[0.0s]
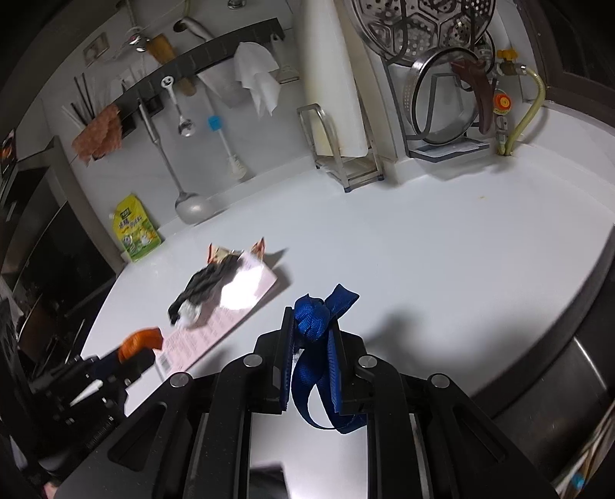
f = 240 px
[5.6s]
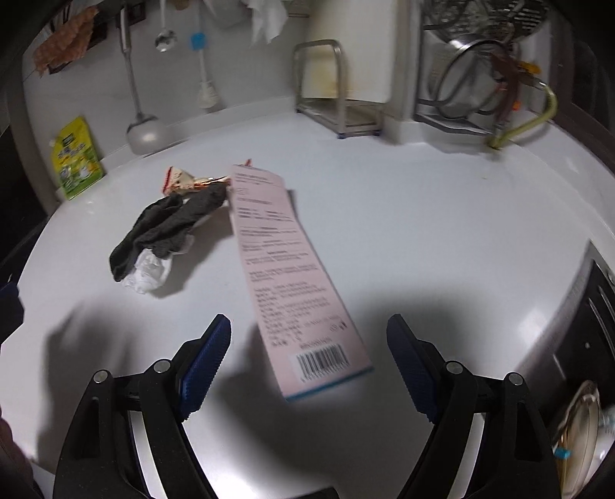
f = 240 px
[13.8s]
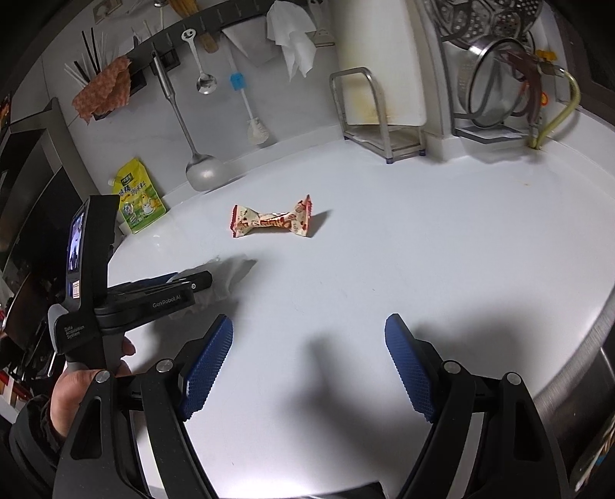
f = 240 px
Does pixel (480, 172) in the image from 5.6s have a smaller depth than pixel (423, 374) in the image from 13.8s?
No.
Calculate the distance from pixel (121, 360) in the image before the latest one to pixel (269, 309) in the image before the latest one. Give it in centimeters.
12.2 cm.
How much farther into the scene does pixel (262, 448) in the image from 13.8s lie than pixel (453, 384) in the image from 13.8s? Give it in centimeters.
5.6 cm.
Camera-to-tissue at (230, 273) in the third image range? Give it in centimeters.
26.0 cm.
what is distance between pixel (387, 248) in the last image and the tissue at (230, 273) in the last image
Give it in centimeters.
17.1 cm.
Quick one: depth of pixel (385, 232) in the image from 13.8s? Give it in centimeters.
23.6 cm.
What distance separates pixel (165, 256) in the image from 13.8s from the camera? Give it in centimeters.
34.8 cm.
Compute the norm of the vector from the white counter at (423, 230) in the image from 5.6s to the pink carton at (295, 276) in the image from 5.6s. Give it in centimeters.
12.1 cm.
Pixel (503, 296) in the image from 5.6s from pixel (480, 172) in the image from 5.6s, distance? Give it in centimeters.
24.9 cm.
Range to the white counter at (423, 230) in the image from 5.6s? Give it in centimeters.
19.3 cm.
